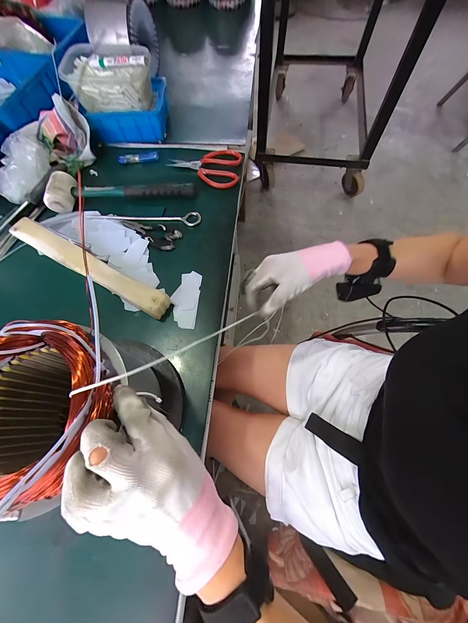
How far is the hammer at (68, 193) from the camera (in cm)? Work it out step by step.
Edge pixels: (47, 181), (195, 195)
Actual size across the line of sight ~ 29.1 cm
Size in the image = sqrt((195 - 47)**2 + (195 - 181)**2) = 149 px
Focal length ~ 240 px
Distance from the camera = focal length * actual size / size in the image = 240 * 29.1 / 149 = 46.9 cm
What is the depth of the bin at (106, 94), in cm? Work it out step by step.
Edge pixels: (60, 78), (165, 79)
Actual size across the line of sight ~ 23.0 cm
Size in the image = sqrt((165 - 60)**2 + (79 - 78)**2) = 105 px
Distance from the camera = focal length * actual size / size in the image = 240 * 23.0 / 105 = 52.6 cm
